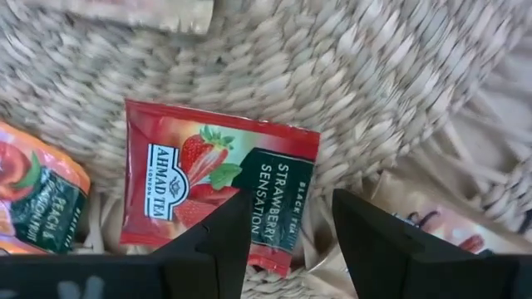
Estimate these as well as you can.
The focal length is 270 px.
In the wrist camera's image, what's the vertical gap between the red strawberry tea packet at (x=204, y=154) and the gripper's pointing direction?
1.9cm up
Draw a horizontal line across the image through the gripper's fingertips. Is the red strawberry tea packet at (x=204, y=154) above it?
yes
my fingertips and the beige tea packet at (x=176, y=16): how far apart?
7.9cm
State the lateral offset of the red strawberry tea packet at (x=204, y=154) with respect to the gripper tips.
3.4cm left
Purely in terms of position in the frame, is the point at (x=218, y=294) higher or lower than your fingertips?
lower
